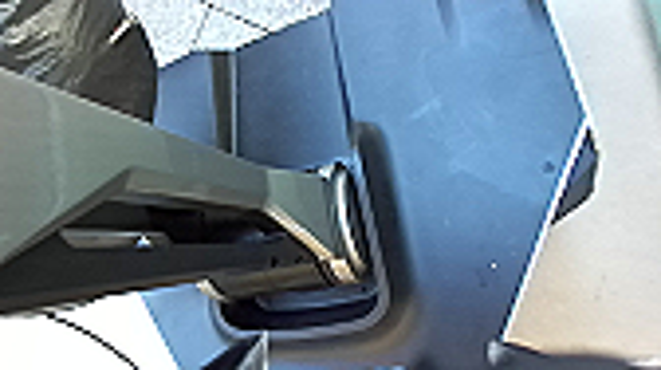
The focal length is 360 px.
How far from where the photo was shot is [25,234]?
0.364ft

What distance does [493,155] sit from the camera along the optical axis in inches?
14.43

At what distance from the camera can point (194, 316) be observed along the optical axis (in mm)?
469

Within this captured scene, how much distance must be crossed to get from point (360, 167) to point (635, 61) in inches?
19.68

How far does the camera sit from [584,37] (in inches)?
22.43

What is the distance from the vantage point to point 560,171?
0.344 meters

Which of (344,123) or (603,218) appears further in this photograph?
(603,218)

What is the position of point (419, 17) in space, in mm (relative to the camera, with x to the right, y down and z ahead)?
(104, -196, 415)

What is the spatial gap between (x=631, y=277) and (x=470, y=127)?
397mm

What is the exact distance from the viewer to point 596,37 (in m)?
0.564

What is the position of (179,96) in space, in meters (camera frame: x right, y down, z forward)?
(-0.224, -0.133, 0.531)

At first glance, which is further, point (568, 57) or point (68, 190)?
point (568, 57)

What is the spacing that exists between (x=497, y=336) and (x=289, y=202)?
24.0cm

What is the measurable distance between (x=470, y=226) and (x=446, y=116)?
0.121 m

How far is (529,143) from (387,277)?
19.6 cm

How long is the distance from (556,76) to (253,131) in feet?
1.202

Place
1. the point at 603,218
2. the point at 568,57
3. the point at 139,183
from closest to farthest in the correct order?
the point at 139,183 → the point at 568,57 → the point at 603,218

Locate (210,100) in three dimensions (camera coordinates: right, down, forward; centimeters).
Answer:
(-17.2, -12.3, 51.4)

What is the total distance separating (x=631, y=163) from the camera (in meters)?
0.540

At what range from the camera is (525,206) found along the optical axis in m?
0.350

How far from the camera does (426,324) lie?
0.357 metres

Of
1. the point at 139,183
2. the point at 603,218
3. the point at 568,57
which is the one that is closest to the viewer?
the point at 139,183

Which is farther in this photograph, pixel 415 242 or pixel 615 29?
pixel 615 29
